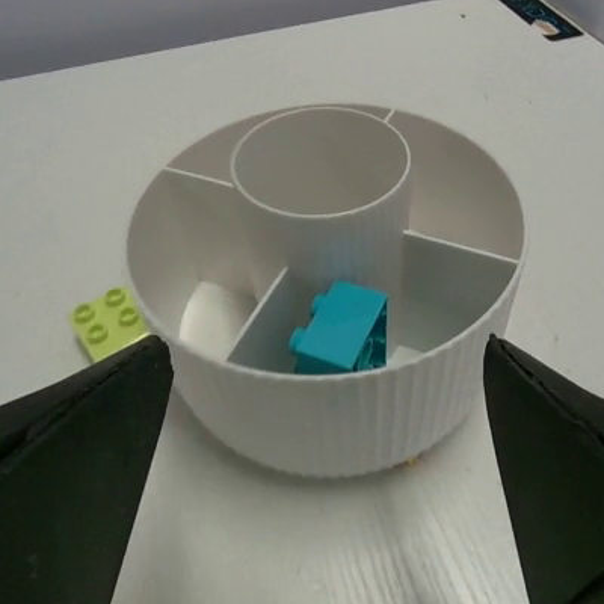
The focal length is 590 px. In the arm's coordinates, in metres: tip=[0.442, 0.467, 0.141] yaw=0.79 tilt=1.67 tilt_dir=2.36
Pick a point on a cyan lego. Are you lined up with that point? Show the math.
Cyan lego: pixel (345, 337)
Where the gripper would land if it went straight down: (336, 538)
Gap right in the picture ≈ 0.004 m
Gap up in the picture ≈ 0.025 m
Picture right, in the arm's axes = (cos(yaw), sin(yaw)) = (cos(0.79), sin(0.79)) = (0.704, 0.710)
Picture up, in the arm's axes = (-sin(yaw), cos(yaw)) = (-0.710, 0.704)
Move = gap right · picture right + gap up · picture up = 0.004 · (0.704, 0.710) + 0.025 · (-0.710, 0.704) = (-0.015, 0.020) m
Goal = tip + move = (0.442, 0.467) + (-0.015, 0.020) = (0.427, 0.487) m
Distance to move = √((-0.015)² + 0.020²) = 0.025 m
Lined up (within 0.02 m)? 0.025 ≥ 0.02, so no
